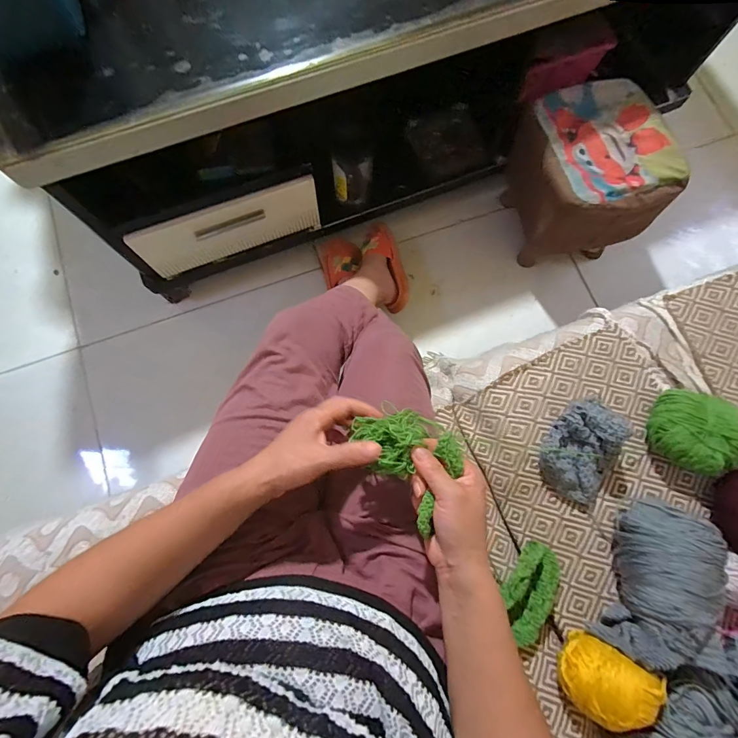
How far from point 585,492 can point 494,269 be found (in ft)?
2.002

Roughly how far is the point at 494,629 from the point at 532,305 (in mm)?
718

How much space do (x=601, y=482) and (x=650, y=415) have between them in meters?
0.101

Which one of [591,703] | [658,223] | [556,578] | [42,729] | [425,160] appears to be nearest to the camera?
[42,729]

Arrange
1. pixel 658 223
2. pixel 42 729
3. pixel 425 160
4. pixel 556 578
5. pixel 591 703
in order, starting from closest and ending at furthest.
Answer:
pixel 42 729 → pixel 591 703 → pixel 556 578 → pixel 425 160 → pixel 658 223

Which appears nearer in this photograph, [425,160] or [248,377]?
[248,377]

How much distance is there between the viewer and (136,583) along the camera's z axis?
0.294 metres

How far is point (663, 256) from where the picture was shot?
2.959 feet

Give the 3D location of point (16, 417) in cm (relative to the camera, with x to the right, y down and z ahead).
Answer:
(-75.9, 10.5, 81.6)

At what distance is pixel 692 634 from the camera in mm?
366

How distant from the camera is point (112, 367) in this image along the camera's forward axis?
837mm

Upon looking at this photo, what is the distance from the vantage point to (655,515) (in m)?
0.415

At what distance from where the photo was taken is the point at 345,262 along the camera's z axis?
0.841 meters

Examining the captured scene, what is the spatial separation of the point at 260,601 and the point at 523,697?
213 mm

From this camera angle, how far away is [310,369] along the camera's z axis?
0.473 m

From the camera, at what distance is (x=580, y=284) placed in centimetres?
87.3

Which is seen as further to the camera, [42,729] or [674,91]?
[674,91]

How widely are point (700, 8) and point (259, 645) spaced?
130.6 centimetres

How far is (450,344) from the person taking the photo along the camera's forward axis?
86.0cm

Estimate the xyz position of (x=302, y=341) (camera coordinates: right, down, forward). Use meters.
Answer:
(-0.085, -0.035, 0.484)

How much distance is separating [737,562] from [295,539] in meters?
0.474

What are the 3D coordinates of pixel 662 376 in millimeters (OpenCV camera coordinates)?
(370, 9, 477)

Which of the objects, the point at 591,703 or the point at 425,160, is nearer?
the point at 591,703
